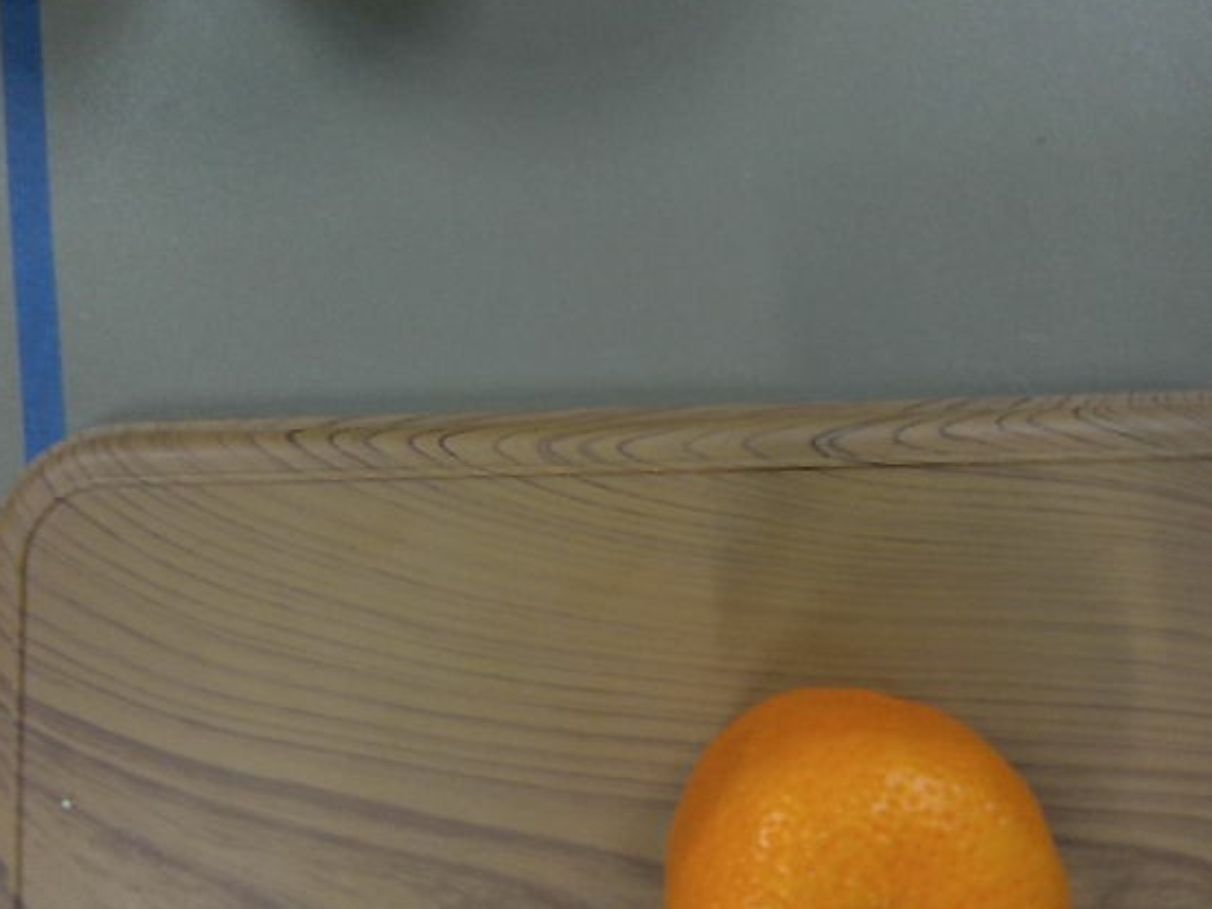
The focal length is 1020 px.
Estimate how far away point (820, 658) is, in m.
0.22
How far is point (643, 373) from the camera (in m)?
0.23
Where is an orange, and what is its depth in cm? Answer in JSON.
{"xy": [851, 822], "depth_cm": 16.8}
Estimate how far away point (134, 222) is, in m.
0.24
